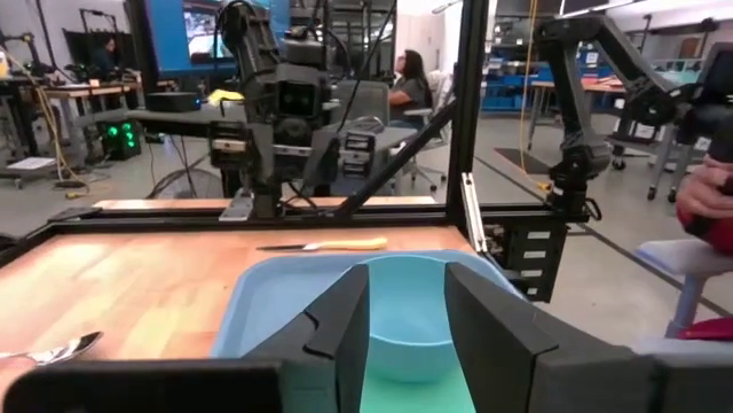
Determine the left-right offset of the tray at [283, 282] from the fingertips. No need to be exact. Answer: 133mm left
How much do the fingers need to go left or right to get in line with the blue bowl at [410, 357]? No need to be exact. Answer: 22mm right
In this picture, how far from the camera is the tray at [283, 282]? No need to be exact. Answer: 523mm
What is the forward (approach-axis) distance from the jaw tips to the blue bowl at [410, 357]? No need to be exact. Answer: 142mm
How far up or down in the gripper frame must the TCP shift to be aligned with the blue bowl at [410, 357]? No need to be exact. Answer: 157mm down
Does the hand have to go higher or lower in its camera image to point at the tray at [283, 282]? Answer: Down
